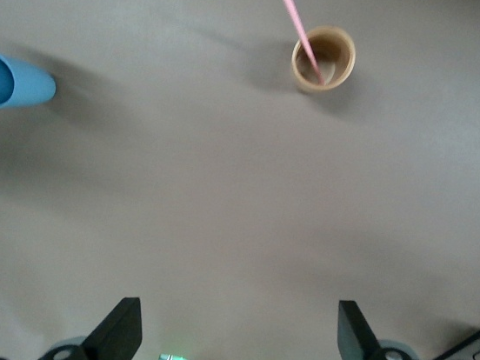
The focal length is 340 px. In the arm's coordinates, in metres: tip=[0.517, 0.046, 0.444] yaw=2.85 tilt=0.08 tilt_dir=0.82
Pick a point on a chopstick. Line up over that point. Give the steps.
Chopstick: at (299, 30)
Where the gripper would land: (264, 172)
Gap right in the picture ~ 0.048 m
Gap up in the picture ~ 0.198 m
Picture right, in the arm's axes = (cos(yaw), sin(yaw)) = (cos(2.85), sin(2.85)) = (-0.958, 0.287)
Picture up, in the arm's axes = (-sin(yaw), cos(yaw)) = (-0.287, -0.958)
Move = gap right * picture right + gap up * picture up = 0.048 * (-0.958, 0.287) + 0.198 * (-0.287, -0.958) = (-0.103, -0.176) m
Goal = tip + move = (0.517, 0.046) + (-0.103, -0.176) = (0.414, -0.130) m
Distance to move = sqrt((-0.103)**2 + (-0.176)**2) = 0.204 m
Lined up already (within 0.02 m)? 0.204 >= 0.02, so no
